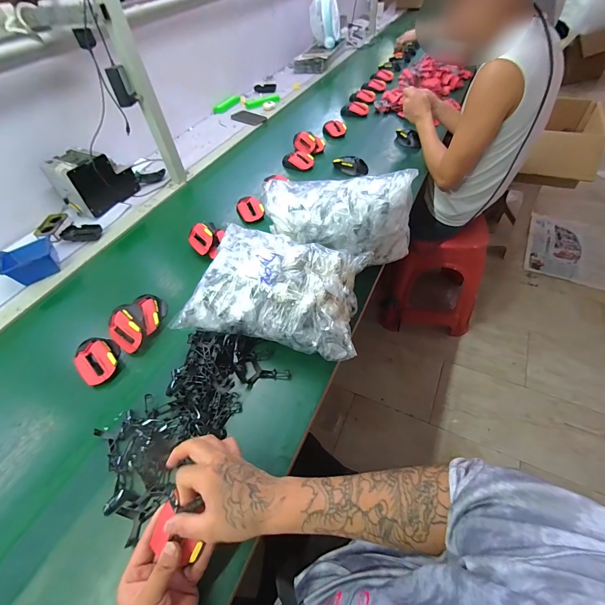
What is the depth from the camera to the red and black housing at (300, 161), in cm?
105.8
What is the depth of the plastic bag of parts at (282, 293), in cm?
59.5
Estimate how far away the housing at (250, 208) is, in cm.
90.5
